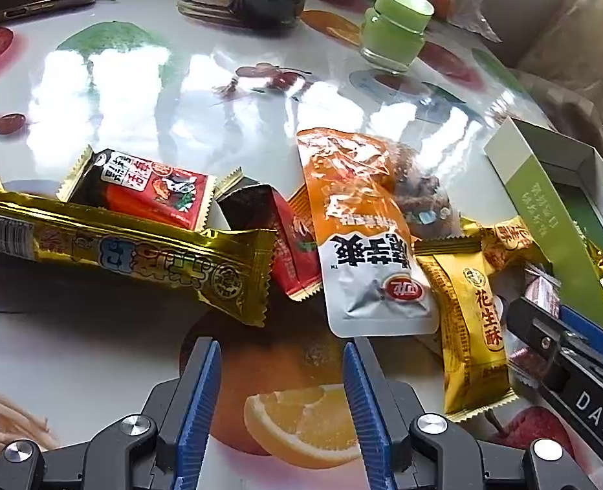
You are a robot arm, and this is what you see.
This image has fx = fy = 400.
Say the depth of the spot at pixel x=77, y=421.
I'd estimate 110 millimetres.
does the camera sit more than 200 millimetres from the spot at pixel x=220, y=487
Yes or no?
no
What is the depth value of the spot at pixel x=323, y=93?
I'd say 257 millimetres.
is the spot at pixel x=244, y=413 nearer to camera compared to the spot at pixel x=113, y=124
Yes or no?
yes
Between the spot at pixel x=74, y=276 and the spot at pixel x=423, y=432, what's closest to the camera?
The nearer one is the spot at pixel x=423, y=432.
What is the Euclidean distance between the spot at pixel x=423, y=432 and the spot at pixel x=220, y=487?
I get 78 millimetres.
